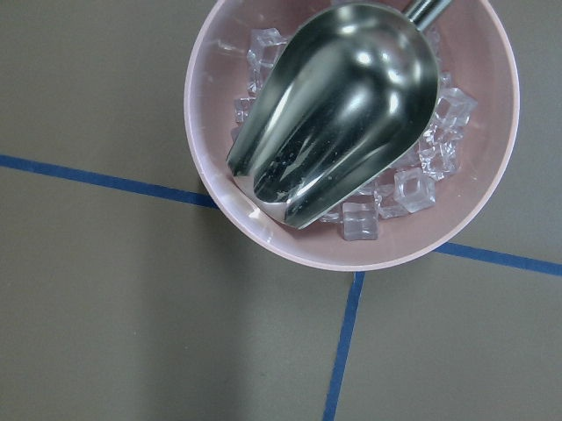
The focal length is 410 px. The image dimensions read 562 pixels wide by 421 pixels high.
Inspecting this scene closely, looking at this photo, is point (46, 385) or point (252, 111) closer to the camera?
point (252, 111)

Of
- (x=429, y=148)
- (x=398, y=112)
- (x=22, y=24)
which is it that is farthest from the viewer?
(x=22, y=24)

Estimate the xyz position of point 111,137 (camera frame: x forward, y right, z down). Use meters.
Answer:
(0.344, -0.144, -0.061)

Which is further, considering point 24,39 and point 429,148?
point 24,39

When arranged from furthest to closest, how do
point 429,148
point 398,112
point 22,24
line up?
point 22,24
point 429,148
point 398,112

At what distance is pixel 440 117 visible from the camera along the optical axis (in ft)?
0.95

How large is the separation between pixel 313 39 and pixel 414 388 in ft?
0.97

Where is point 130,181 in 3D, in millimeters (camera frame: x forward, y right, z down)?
(346, -129, -23)

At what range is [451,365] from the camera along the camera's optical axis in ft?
1.15

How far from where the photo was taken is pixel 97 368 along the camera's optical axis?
0.36 meters

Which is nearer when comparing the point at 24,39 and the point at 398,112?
the point at 398,112

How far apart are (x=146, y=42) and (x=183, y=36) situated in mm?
31

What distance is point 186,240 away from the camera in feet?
1.14

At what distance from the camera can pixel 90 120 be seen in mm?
344

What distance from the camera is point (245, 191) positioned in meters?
0.28

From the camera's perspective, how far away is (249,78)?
1.006ft

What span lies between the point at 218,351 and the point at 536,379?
277mm

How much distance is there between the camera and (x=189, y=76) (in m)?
0.25

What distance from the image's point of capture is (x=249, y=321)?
0.35 meters

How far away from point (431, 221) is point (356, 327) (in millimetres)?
125

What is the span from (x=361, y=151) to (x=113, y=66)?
8.78 inches

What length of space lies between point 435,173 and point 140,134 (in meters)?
0.24

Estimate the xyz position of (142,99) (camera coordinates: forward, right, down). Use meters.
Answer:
(0.342, -0.117, -0.092)
